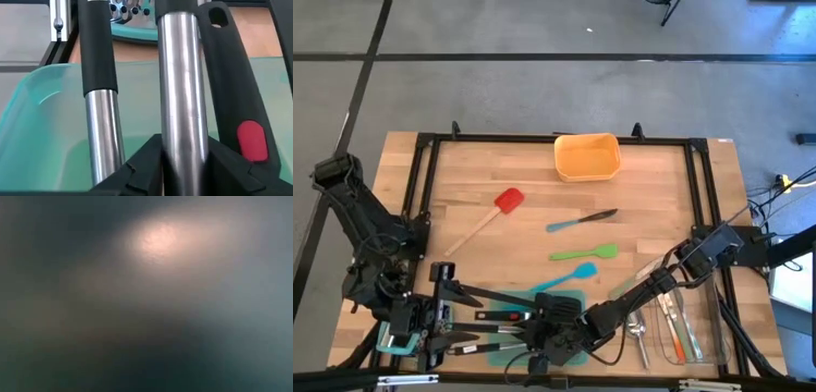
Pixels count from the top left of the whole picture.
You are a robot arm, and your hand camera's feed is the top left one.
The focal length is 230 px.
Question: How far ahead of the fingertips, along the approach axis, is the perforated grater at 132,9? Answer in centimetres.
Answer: 18.5 cm

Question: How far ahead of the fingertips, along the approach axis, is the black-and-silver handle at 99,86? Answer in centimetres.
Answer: 1.7 cm

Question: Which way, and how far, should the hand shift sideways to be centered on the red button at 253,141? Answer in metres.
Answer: 0.031 m to the right

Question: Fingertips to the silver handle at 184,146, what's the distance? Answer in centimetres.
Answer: 2.7 cm

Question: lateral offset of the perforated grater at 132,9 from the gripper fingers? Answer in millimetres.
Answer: 45 mm to the left

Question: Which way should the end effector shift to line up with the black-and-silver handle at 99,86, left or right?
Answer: left

